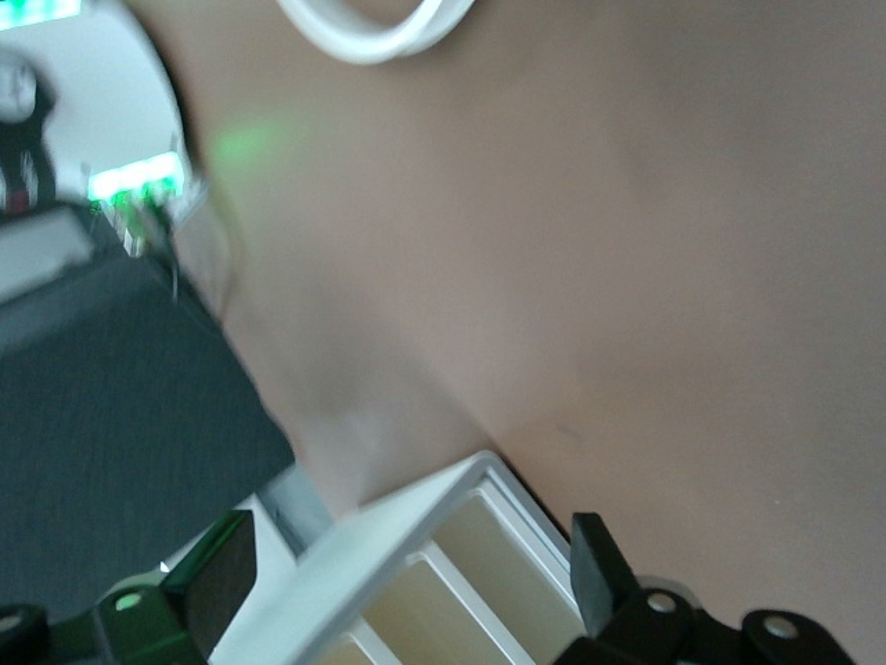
Prompt: Check the distance from my fingertips to the white lip at x=334, y=27. Use inches. Number only.
Response: 10.2

